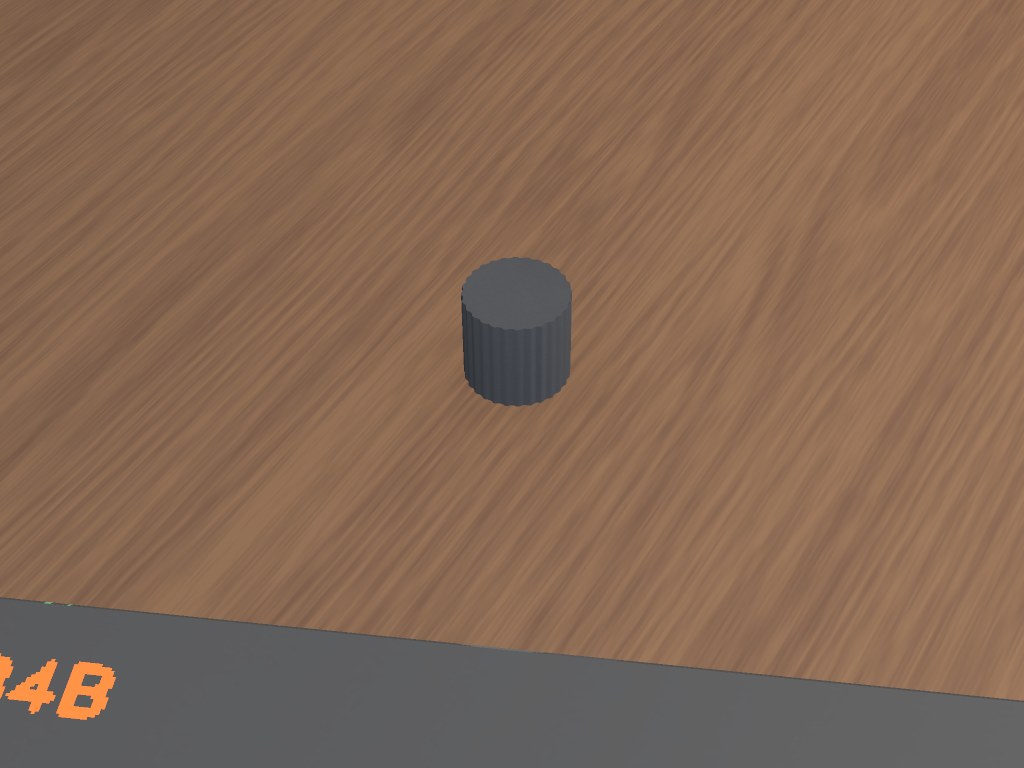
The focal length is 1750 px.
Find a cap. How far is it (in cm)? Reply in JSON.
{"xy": [516, 331], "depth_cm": 40.8}
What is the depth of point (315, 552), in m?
0.393
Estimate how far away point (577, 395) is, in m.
0.428
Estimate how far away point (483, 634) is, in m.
0.377
